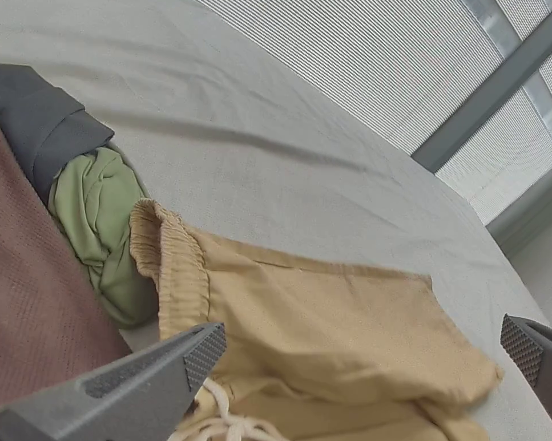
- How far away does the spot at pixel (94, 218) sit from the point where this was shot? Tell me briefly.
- About 8.0 in from the camera.
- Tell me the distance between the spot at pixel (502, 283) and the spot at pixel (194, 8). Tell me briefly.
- I'd say 51.7 in.
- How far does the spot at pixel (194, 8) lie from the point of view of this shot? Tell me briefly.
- Maybe 30.0 in.
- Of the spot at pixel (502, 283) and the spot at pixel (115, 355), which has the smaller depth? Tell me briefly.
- The closer one is the spot at pixel (115, 355).
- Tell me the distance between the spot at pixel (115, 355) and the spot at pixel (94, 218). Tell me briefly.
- It's about 3.6 in.
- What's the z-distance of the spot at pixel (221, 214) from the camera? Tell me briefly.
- I'd estimate 13.0 in.
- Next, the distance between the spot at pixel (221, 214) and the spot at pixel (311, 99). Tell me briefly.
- Roughly 26.1 in in a straight line.
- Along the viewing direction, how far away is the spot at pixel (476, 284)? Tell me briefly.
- The spot at pixel (476, 284) sits about 24.8 in away.
